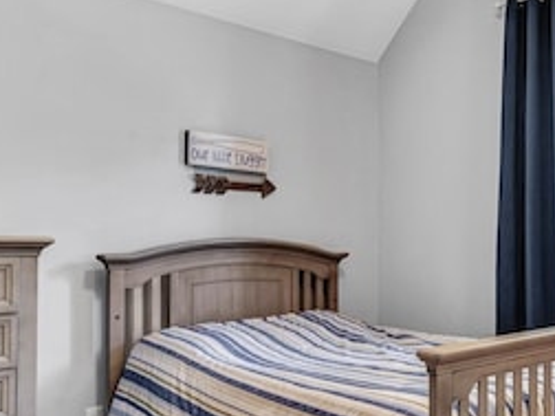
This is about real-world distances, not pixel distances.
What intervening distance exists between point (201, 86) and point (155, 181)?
536mm

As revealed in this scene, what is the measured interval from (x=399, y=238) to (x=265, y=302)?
0.95 metres

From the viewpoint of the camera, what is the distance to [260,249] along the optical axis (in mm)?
3683

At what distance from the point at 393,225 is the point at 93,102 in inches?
70.3

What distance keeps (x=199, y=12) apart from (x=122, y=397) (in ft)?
6.04

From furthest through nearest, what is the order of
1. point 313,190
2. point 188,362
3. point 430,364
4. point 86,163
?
point 313,190 > point 86,163 > point 188,362 > point 430,364

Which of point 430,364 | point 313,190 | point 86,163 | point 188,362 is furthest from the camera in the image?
point 313,190

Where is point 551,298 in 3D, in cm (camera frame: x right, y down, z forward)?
(127, 42, 316)

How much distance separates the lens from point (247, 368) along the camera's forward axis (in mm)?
2554

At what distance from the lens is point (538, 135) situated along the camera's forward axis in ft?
10.6

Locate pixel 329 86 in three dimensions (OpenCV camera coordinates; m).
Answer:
(0.31, -0.69, 4.14)

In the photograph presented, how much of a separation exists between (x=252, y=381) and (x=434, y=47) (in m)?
2.37

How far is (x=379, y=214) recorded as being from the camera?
4.29 m

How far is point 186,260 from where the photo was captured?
11.2 feet

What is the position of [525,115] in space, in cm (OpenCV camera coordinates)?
(118, -45, 331)

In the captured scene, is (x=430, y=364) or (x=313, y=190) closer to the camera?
(x=430, y=364)

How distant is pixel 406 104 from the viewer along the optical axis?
4155 mm

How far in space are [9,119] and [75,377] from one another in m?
1.09

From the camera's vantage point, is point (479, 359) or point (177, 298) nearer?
point (479, 359)

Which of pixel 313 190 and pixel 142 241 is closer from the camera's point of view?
pixel 142 241

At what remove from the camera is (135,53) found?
345cm

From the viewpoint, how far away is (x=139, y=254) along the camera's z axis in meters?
3.24

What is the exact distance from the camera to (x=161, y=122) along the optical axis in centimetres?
351
